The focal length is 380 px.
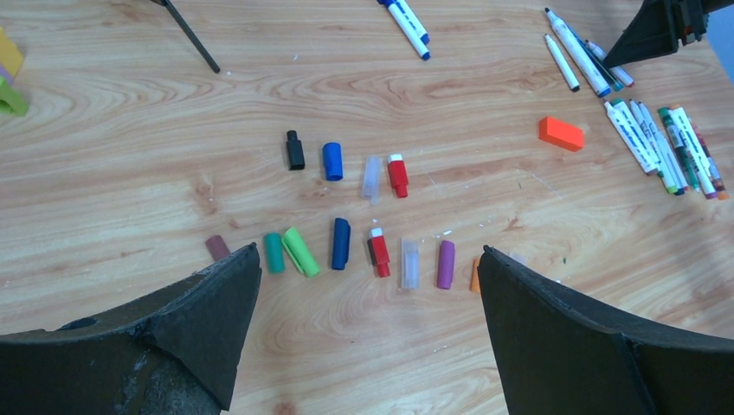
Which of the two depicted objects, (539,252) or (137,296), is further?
(539,252)

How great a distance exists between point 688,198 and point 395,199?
39.7cm

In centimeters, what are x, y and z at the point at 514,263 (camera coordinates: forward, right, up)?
(12.3, 4.6, -1.7)

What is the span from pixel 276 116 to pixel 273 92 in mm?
24

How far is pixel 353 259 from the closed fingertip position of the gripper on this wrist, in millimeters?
165

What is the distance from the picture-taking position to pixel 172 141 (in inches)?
11.70

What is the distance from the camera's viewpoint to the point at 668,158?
0.47 m

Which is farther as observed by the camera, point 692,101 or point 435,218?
point 692,101

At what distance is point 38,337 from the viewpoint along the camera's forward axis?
0.204ft

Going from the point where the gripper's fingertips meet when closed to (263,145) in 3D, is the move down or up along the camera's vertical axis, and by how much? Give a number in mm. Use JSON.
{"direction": "up", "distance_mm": 73}

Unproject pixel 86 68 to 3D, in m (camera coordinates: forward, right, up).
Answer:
(0.294, -0.229, 0.113)

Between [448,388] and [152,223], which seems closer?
[152,223]

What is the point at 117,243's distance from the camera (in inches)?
10.39

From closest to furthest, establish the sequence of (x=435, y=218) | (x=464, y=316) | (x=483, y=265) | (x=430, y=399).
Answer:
(x=483, y=265) → (x=430, y=399) → (x=464, y=316) → (x=435, y=218)

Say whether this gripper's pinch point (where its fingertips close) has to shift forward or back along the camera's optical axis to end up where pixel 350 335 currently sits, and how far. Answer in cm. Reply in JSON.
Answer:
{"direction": "forward", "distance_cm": 14.3}

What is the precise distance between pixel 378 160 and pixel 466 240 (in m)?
0.11

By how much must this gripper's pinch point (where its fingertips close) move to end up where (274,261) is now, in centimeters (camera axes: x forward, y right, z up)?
(13.6, -7.4, -2.1)

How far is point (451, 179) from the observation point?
367 millimetres

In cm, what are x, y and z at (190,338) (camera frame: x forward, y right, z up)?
(9.1, -4.5, -3.1)

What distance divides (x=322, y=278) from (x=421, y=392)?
4.71 inches

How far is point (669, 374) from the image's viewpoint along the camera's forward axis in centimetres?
5.5

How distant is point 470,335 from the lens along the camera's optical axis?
1.058ft

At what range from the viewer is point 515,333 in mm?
112

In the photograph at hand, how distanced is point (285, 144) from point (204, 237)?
0.10 m

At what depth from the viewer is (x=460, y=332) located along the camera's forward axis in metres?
0.32

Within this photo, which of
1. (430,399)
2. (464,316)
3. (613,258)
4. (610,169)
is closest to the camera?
(430,399)
